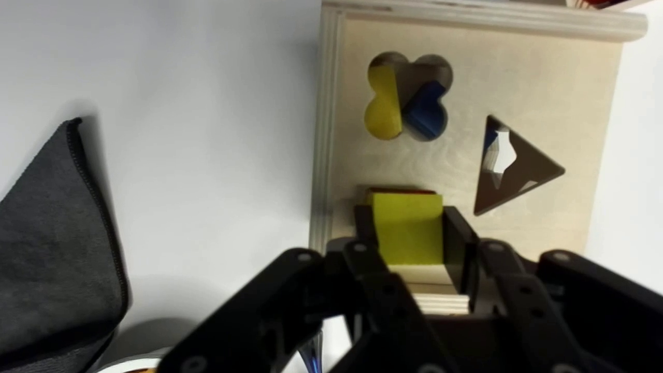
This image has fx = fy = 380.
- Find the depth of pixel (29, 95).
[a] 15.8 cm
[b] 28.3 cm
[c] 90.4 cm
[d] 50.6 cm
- b
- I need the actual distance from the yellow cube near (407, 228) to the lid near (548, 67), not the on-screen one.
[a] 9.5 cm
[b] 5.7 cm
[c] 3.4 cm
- a
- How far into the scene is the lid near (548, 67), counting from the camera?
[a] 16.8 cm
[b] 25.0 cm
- a
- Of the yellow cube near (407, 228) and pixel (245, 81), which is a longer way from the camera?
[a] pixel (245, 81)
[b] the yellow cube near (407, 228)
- a
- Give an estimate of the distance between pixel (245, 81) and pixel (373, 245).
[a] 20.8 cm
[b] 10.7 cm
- a
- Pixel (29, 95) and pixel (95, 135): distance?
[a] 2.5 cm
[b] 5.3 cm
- b
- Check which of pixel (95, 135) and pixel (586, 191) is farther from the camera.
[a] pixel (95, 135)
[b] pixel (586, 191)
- a
